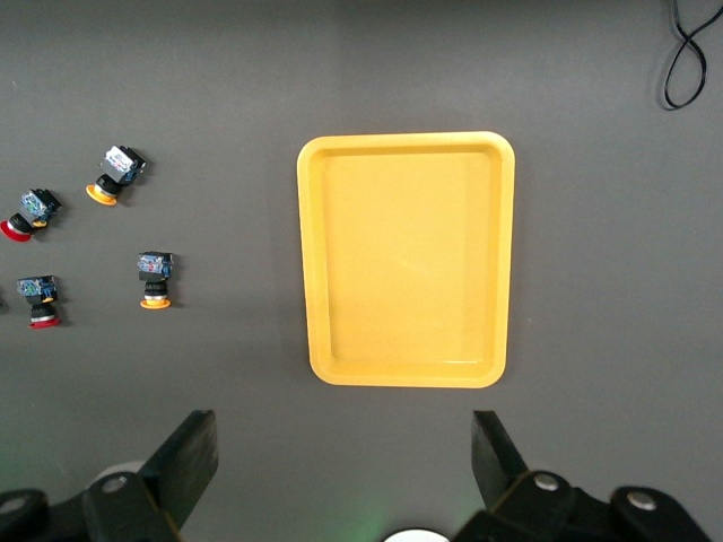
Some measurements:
estimated 3D distance, the yellow-capped buttons at (115, 172) to the yellow tray at (407, 259)	406 mm
width across the yellow tray	267 mm
depth at the yellow tray	587 mm
the yellow-capped buttons camera distance	579 mm
